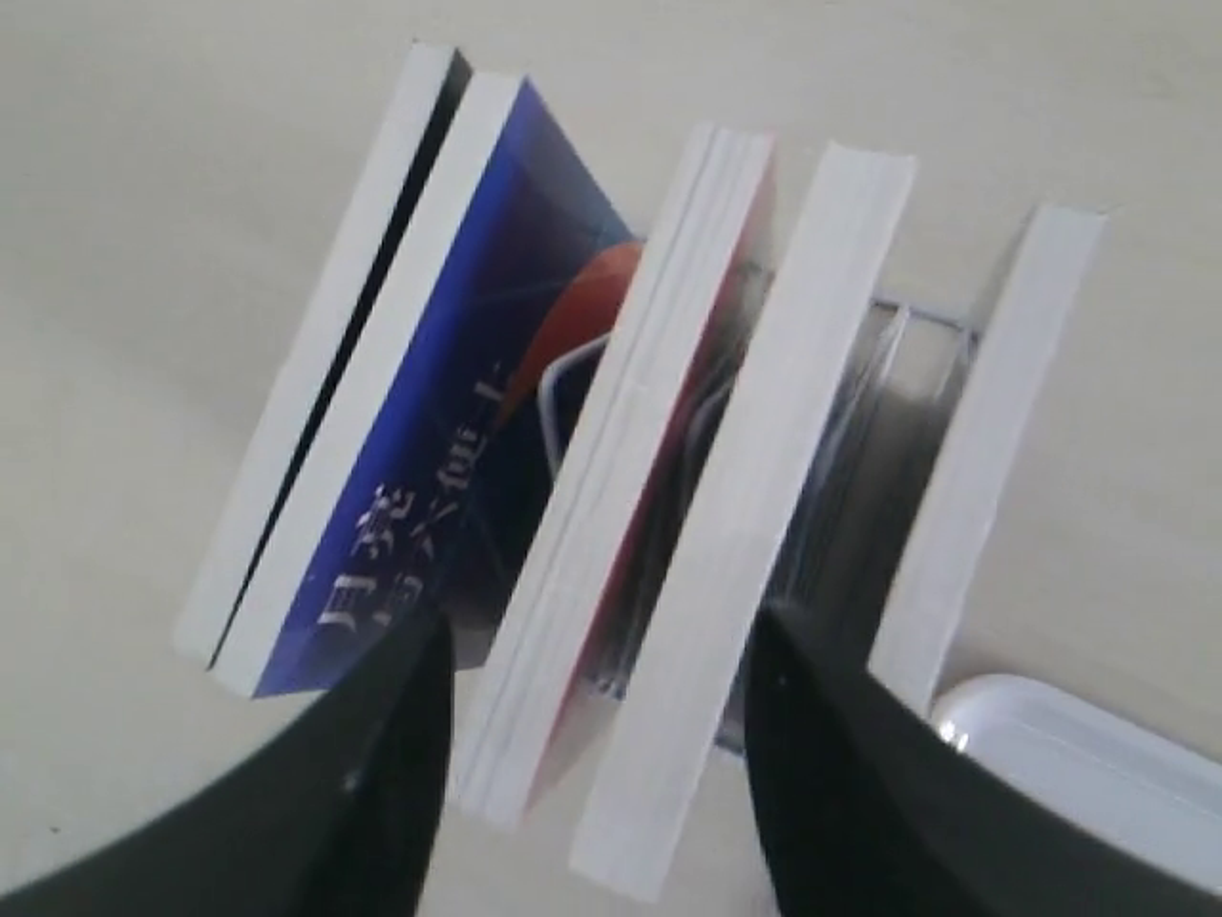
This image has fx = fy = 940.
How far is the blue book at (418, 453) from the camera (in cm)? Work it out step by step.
Physical span ≈ 13.7 cm
Endpoints: (315, 688), (561, 132)
Span in pixels = √((561 − 315)² + (688 − 132)²) = 608 px
Distance from the camera = focal length × physical span / span in pixels = 940 × 13.7 / 608 = 21.2 cm
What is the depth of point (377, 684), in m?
0.093
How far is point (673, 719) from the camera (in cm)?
16.2
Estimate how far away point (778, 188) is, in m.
0.400
